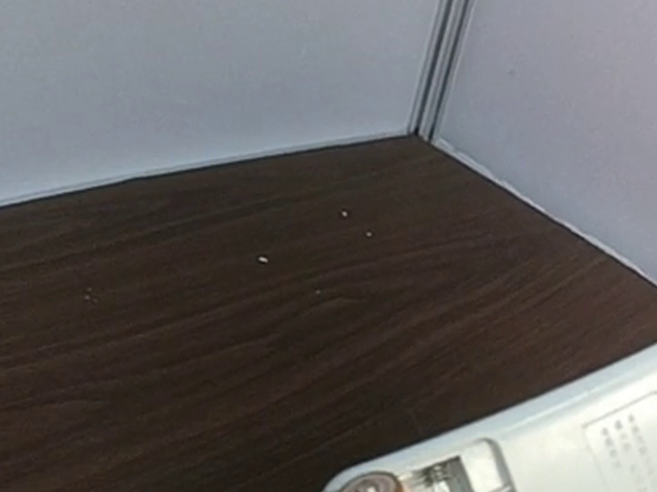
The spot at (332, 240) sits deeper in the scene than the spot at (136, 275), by 3.4 in.
